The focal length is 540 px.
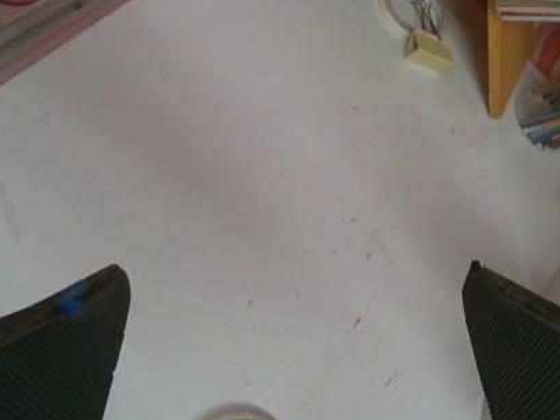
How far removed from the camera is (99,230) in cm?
38.8

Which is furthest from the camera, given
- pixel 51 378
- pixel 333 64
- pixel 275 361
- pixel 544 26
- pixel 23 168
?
pixel 544 26

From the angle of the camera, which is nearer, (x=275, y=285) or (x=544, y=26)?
(x=275, y=285)

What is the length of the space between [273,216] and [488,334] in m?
0.330

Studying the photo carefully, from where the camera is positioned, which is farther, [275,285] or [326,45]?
[326,45]

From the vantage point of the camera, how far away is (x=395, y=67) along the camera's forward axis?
1.894ft

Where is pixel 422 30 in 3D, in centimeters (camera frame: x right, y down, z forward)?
(15.6, -19.7, 58.4)

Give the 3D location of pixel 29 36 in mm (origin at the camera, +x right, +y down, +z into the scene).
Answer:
(-209, -145, 455)

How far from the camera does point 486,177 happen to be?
585 millimetres

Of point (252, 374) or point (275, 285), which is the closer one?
point (252, 374)

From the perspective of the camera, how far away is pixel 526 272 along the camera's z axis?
1.846 feet

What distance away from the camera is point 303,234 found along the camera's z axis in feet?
1.510

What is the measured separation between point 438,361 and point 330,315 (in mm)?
117

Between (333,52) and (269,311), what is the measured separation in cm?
27.6

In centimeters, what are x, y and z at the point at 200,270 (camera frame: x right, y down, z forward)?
(-6.0, 4.6, 41.1)

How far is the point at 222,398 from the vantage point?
38.6cm

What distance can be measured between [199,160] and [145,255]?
9.1 centimetres

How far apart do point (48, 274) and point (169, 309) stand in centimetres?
8.4

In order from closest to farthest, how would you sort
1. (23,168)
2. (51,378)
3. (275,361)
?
(51,378)
(23,168)
(275,361)

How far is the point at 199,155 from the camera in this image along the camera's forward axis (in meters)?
0.442

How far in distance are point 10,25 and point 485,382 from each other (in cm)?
47.4

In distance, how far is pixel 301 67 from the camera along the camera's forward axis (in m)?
0.520

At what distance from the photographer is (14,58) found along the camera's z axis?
17.05 inches
